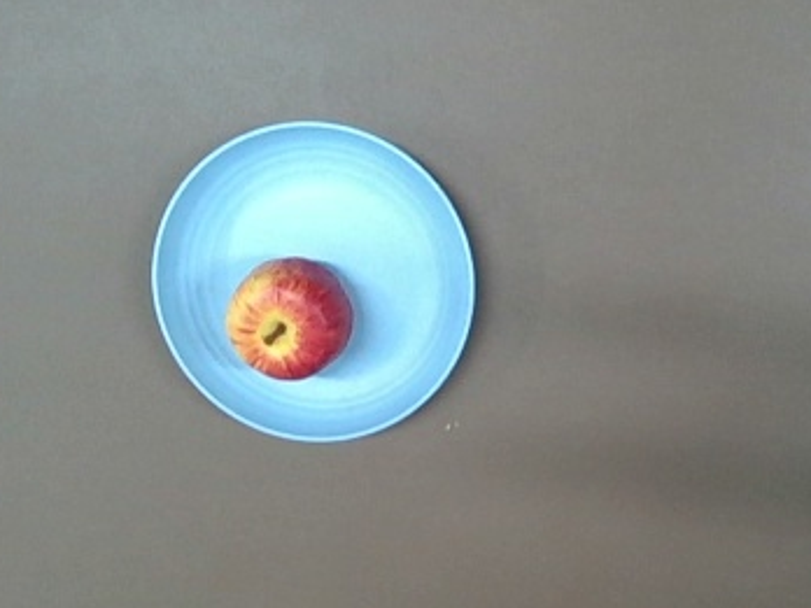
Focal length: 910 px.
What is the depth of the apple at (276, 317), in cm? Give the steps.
Physical span ≈ 7.1 cm
Edge pixels: (227, 317), (350, 317)
Span in the image = 350 - 227 = 123 px
Depth = focal length · physical span / span in the image = 910 · 7.1 / 123 = 52.5 cm
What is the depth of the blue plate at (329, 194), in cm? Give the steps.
Physical span ≈ 20.1 cm
Edge pixels: (152, 281), (474, 281)
Span in the image = 474 - 152 = 322 px
Depth = focal length · physical span / span in the image = 910 · 20.1 / 322 = 56.8 cm
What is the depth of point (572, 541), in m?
0.626
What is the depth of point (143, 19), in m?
0.548
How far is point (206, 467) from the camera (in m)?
0.607
